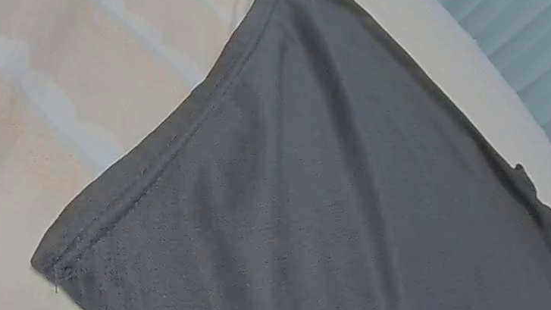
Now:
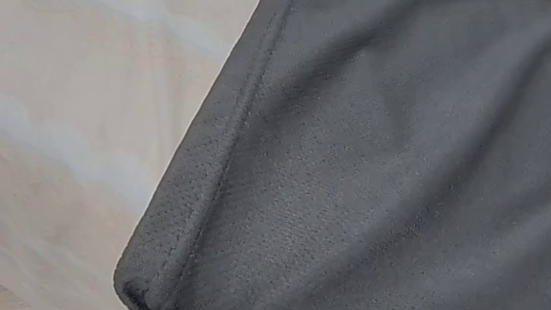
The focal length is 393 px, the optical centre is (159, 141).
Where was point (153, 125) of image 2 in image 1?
out of view
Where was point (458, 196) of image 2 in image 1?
out of view
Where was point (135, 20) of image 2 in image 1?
out of view
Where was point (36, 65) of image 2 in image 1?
out of view
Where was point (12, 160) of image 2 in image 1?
out of view
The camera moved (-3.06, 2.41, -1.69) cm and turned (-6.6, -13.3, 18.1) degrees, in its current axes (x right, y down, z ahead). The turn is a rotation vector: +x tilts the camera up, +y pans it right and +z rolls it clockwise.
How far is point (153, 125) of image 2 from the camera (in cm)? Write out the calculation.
Match in image 1: out of view, so can't triangulate
Estimated depth ≈ 15.3 cm
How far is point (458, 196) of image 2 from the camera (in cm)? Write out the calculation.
Match in image 1: out of view, so can't triangulate
Estimated depth ≈ 14.3 cm
